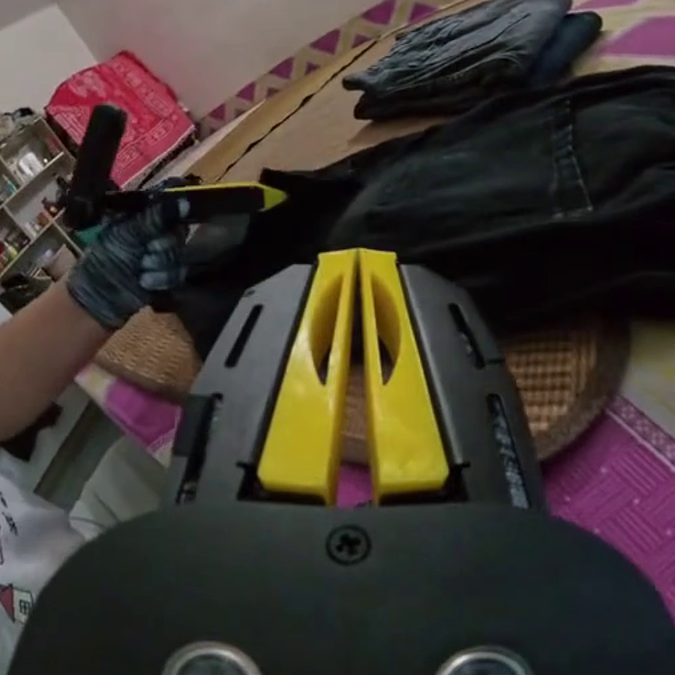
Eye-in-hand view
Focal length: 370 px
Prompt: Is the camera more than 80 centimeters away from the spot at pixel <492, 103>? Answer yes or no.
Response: no

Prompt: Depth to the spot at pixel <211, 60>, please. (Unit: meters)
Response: 2.272 meters

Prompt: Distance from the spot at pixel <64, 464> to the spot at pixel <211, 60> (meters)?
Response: 3.144 meters

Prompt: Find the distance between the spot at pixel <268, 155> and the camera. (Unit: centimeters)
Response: 93.9 centimeters

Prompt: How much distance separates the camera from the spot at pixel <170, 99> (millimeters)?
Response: 2675 millimeters

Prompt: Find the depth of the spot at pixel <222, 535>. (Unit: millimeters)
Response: 53 millimeters

